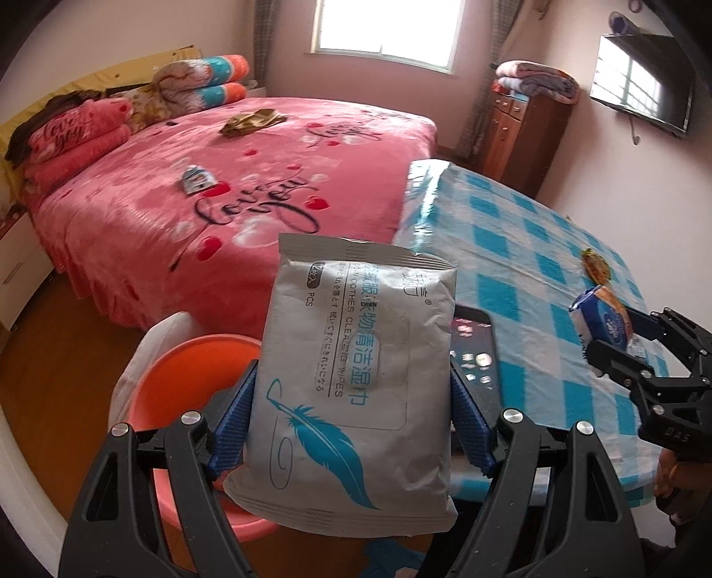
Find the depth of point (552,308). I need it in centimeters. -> 27.5 cm.
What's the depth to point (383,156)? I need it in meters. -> 0.756 m.
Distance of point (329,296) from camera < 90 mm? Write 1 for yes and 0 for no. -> 0
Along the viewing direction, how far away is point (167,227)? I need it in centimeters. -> 45.1 cm.
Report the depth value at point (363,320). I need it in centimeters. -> 11.1 cm.
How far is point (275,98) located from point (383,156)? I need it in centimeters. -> 146.0 cm.
